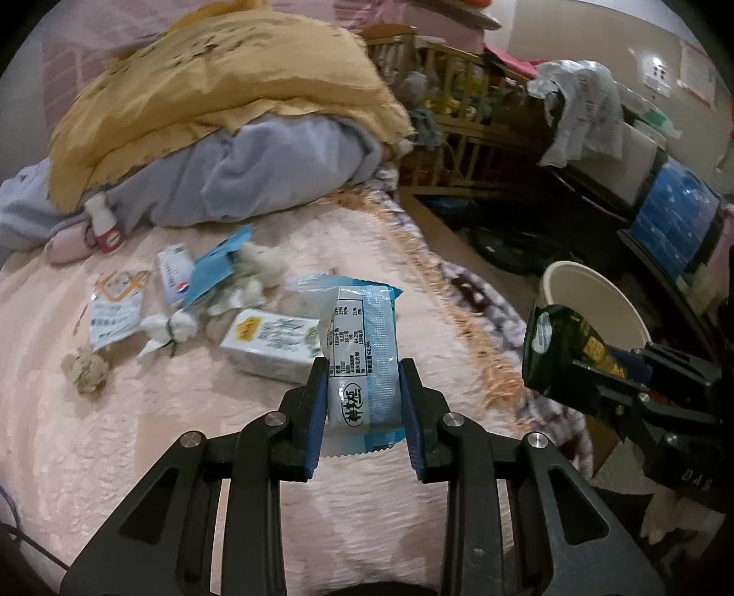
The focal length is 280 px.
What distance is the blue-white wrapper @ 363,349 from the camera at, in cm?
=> 11.4
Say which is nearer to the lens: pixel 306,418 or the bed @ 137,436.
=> pixel 306,418
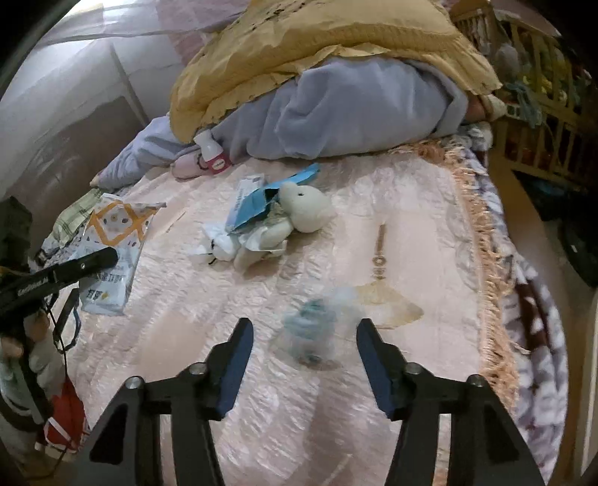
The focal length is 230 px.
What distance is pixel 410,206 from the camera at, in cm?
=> 20.8
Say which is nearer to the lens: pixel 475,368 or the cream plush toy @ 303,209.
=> pixel 475,368
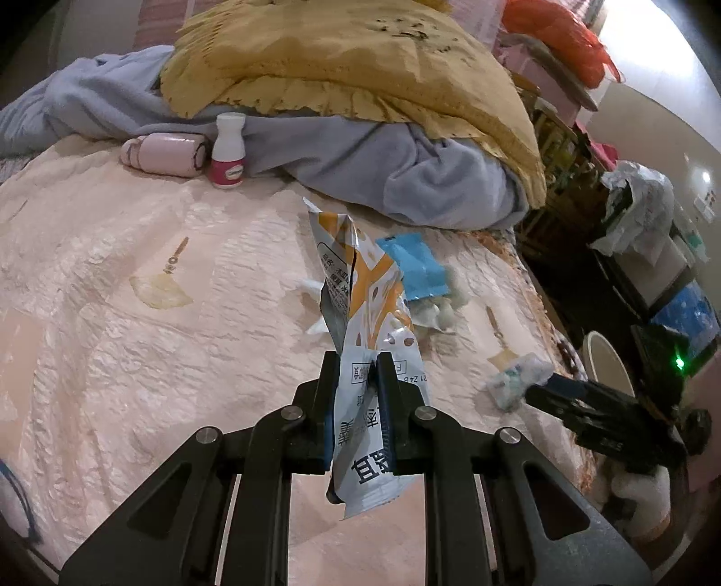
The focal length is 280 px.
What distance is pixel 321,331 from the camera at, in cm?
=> 25.5
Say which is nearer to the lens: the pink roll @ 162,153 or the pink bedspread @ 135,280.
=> pink bedspread
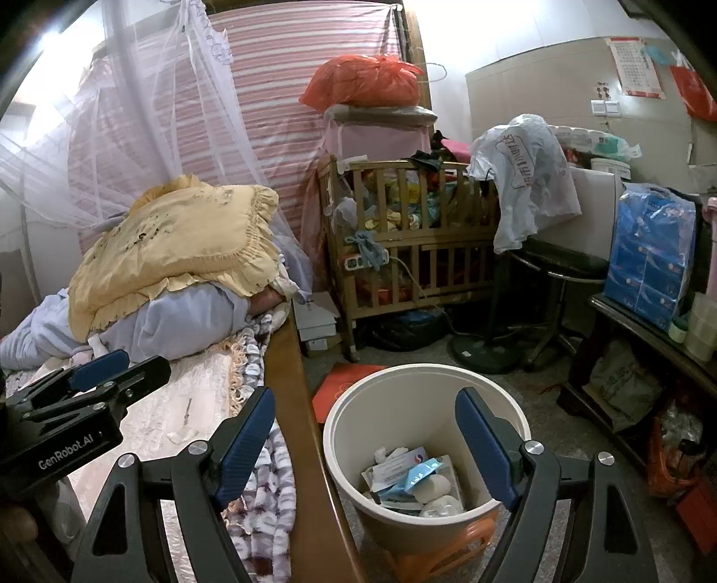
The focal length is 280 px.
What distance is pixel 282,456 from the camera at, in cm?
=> 28.3
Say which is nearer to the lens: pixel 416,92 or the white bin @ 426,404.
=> white bin @ 426,404
